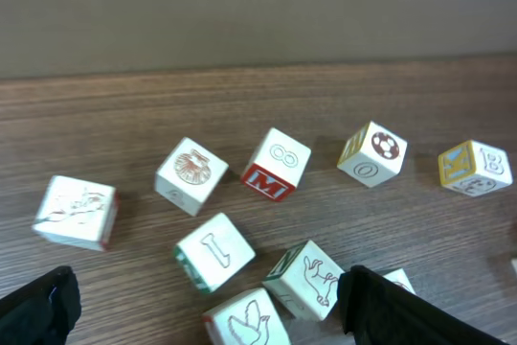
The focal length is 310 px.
Reading the photo left to right like a line of English text, do you come to the baseball cube @ [474, 164] before or after the photo's centre?
Answer: after
Would a hand coming straight in from the left edge of the frame pass the baseball cube @ [474, 164]'s horizontal position before reaching the bird cube @ [212, 252]'s?
Answer: no
Reading the photo as a north-up map, which of the bird cube @ [212, 252] or the baseball cube @ [474, 164] would you reach first when walking in from its northern edge?
Answer: the baseball cube
If a banner gradually covered the image from the bottom up, which of the bird drawing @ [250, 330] or the bird cube @ [212, 252] would be hidden first?
Answer: the bird drawing
Suppose a radar at the camera lens pinged once. Would the echo off the bird drawing arrive after the echo off the baseball cube @ [474, 164]?
Answer: no
